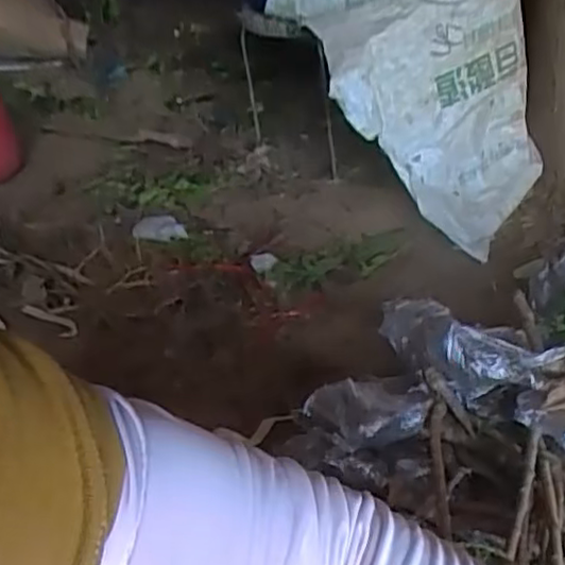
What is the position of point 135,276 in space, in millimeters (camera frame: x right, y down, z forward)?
(-267, -5, 1374)

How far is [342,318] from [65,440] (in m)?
1.041

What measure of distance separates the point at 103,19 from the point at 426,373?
2317mm

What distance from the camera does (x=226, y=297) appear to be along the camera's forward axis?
1.363 metres

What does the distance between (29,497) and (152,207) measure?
1582 mm

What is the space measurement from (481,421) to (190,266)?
71.2cm

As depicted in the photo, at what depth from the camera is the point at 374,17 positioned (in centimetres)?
129.0

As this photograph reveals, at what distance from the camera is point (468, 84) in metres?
1.276

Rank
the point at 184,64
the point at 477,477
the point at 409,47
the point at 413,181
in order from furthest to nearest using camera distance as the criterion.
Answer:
the point at 184,64 > the point at 413,181 > the point at 409,47 > the point at 477,477

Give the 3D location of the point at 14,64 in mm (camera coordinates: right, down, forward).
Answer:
(-823, -663, 2474)

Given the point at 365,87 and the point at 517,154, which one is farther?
the point at 517,154

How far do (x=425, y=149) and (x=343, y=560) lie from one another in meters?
1.140

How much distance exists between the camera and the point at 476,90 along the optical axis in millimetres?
1288

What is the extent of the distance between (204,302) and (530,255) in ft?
1.951

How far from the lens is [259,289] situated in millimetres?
1350

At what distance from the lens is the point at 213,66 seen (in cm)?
217.8

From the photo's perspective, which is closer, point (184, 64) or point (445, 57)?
point (445, 57)

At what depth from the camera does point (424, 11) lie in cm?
119.2

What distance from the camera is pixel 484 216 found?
4.508 ft

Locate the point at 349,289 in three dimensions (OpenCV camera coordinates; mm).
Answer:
(126, 14, 1317)

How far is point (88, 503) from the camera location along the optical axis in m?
0.189

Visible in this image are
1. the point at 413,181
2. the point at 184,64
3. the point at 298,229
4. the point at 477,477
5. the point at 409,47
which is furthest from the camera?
the point at 184,64
